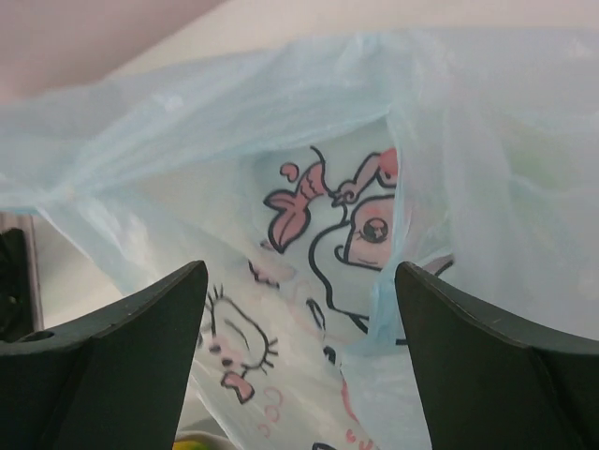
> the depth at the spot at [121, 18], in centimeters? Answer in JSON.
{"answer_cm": 48.9}
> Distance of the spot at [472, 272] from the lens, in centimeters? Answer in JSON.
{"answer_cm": 29.2}
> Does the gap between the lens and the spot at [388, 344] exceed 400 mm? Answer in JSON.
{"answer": false}
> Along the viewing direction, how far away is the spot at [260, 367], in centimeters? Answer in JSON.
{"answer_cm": 31.9}
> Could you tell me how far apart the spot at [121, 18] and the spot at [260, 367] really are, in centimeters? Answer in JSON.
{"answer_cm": 47.3}
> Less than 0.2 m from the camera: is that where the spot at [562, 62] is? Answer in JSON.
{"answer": false}
